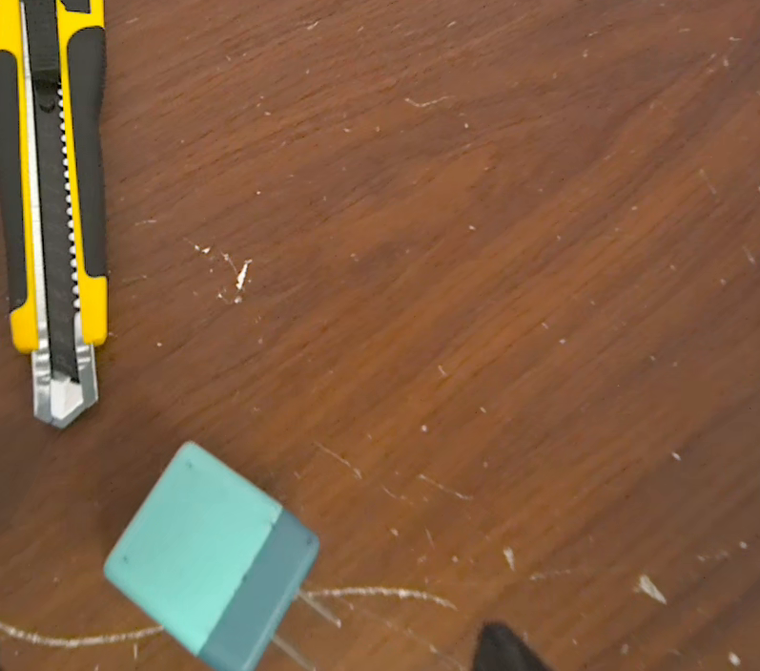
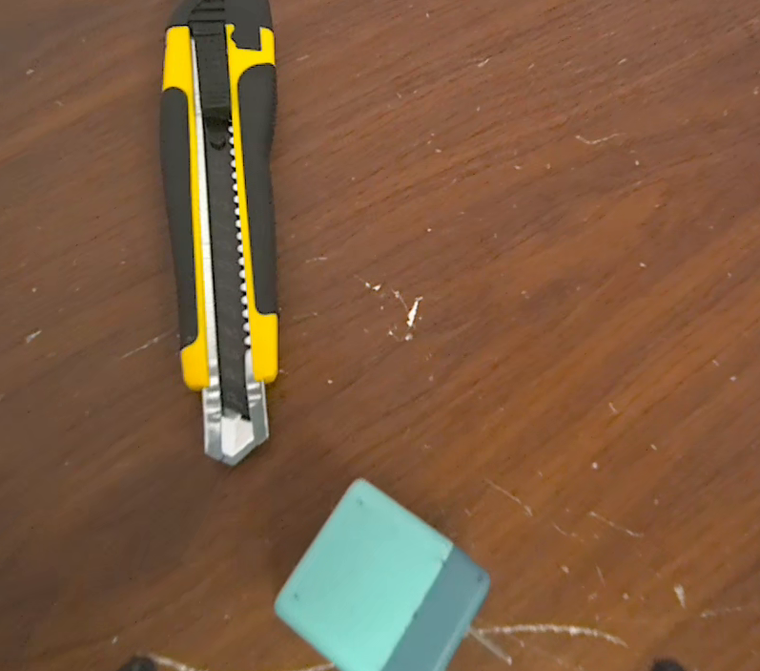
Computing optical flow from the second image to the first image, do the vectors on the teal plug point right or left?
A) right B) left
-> B) left
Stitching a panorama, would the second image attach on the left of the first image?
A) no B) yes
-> B) yes
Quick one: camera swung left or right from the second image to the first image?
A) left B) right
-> B) right
